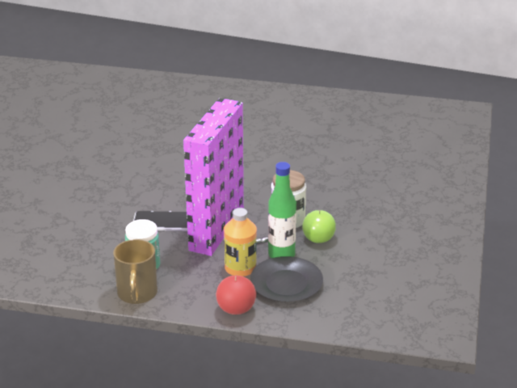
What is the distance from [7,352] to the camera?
3.19 metres

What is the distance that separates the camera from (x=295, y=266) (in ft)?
7.84

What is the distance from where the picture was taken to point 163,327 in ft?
7.42

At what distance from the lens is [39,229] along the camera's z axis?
8.279 feet

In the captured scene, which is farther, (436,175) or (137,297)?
(436,175)

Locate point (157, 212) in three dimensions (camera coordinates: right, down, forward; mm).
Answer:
(-235, 44, 2563)

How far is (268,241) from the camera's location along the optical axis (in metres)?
2.42

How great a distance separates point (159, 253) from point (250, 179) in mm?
405

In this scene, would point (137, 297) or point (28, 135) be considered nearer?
point (137, 297)

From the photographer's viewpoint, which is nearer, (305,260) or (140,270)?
(140,270)

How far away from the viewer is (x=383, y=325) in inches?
88.21

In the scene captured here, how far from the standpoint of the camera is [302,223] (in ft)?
8.29

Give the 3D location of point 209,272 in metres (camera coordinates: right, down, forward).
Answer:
(-0.107, 0.172, 2.387)

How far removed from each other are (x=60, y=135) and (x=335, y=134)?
72.3cm

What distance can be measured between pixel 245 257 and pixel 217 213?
13.1 cm

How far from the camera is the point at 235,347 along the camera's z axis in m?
3.21

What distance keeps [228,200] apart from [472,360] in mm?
660
